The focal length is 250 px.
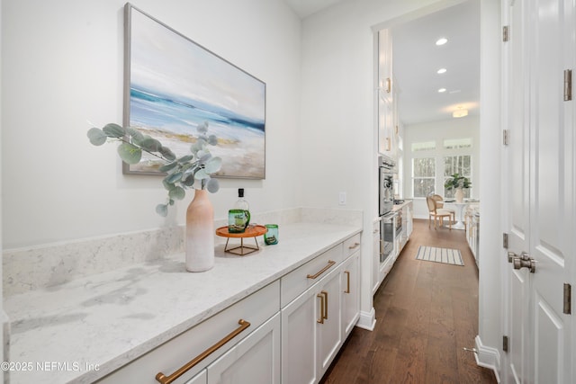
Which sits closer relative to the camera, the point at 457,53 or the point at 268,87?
the point at 268,87

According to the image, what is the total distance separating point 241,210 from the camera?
133 cm

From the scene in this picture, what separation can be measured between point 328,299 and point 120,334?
1.10 m

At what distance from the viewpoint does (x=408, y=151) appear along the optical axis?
8.30 m

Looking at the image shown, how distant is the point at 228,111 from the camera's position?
1564 millimetres

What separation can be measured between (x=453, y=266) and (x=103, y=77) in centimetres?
421

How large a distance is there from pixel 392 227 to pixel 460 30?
259cm

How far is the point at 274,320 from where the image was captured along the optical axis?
101 centimetres

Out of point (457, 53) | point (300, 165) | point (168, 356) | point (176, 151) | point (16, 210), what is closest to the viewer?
point (168, 356)

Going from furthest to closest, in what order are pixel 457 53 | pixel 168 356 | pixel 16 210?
pixel 457 53
pixel 16 210
pixel 168 356

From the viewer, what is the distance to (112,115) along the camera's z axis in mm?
1057

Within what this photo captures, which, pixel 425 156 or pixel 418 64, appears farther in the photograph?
pixel 425 156

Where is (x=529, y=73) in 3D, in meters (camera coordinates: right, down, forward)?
(1.01, -0.50, 1.06)

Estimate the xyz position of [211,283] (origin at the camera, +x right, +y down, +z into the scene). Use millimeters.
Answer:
(-269, 325, 899)

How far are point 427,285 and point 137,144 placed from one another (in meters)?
3.19

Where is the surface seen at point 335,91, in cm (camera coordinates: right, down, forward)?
(41, -86, 218)

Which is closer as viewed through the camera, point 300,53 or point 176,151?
point 176,151

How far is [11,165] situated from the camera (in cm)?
83

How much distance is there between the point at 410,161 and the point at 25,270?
8994 millimetres

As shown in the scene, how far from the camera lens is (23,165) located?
85cm

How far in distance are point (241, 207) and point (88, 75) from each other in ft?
2.89

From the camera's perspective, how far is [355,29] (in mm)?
2086

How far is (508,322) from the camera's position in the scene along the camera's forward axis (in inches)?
55.6
